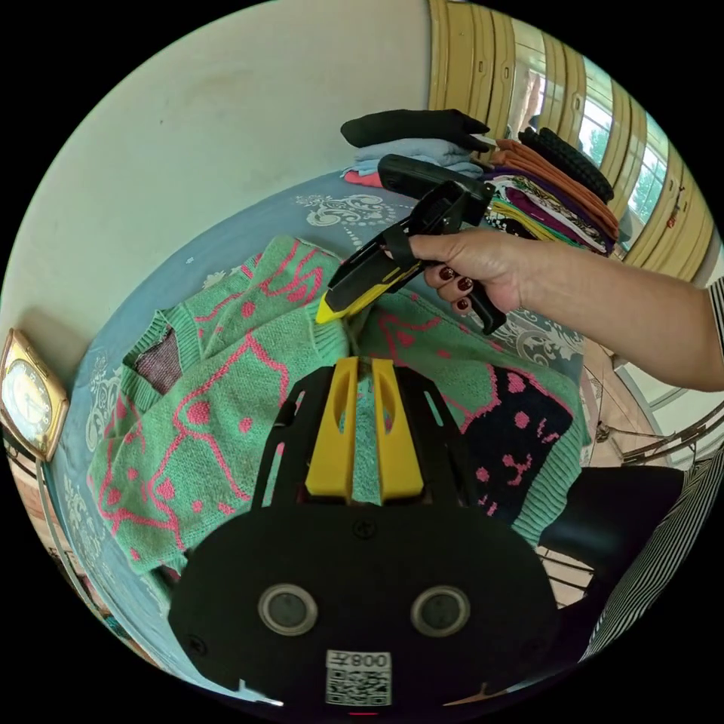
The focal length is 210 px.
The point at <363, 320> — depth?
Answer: about 282 mm
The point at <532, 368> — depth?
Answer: about 229 mm
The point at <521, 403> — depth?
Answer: about 222 mm
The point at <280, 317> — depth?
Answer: about 273 mm
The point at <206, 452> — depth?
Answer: about 198 mm
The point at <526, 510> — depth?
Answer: about 171 mm
